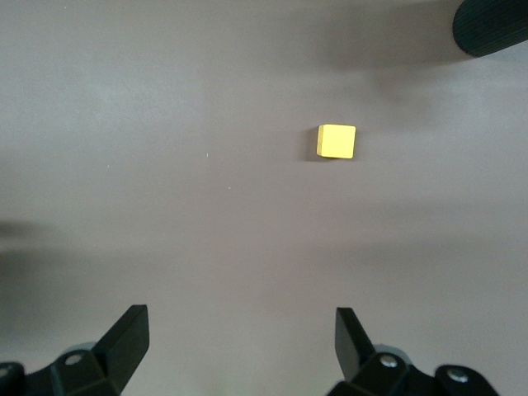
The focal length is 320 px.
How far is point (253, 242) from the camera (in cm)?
57.7
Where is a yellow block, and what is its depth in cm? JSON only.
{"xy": [334, 138], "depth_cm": 49.2}
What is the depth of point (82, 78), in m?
0.525
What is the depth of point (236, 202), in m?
0.563
